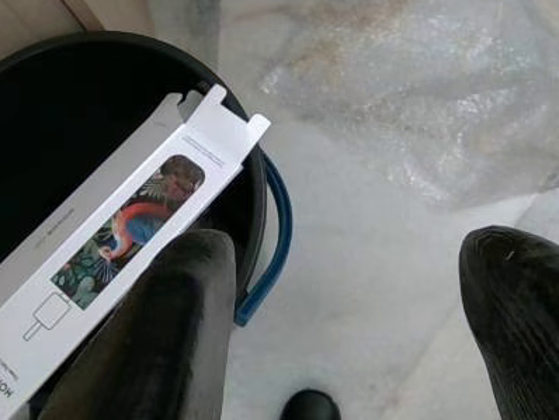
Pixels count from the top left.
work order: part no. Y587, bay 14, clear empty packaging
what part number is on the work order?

Y587

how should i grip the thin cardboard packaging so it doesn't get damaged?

gently, without crushing it

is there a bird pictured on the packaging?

yes, there's a colorful bird printed on it.

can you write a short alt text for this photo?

a gripper reaches for a white box over a dark round bin on a pale floor.

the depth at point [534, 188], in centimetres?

71.1 centimeters or so.

